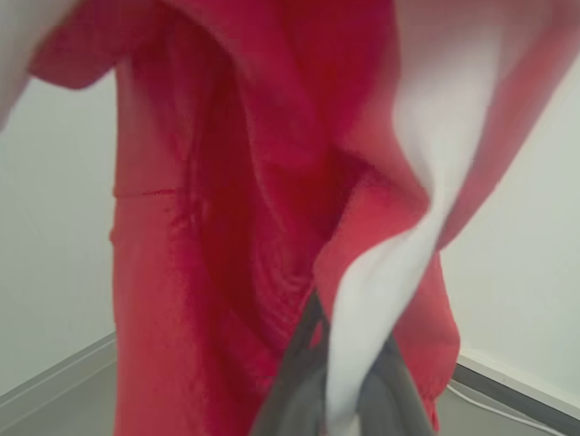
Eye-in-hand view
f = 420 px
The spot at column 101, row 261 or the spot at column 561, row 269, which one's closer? the spot at column 561, row 269
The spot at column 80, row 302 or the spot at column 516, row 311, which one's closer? the spot at column 516, row 311
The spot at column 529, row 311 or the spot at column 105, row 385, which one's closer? the spot at column 529, row 311
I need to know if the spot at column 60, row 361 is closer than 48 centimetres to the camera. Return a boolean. false
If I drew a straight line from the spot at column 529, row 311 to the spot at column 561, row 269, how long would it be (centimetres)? 9.2 centimetres
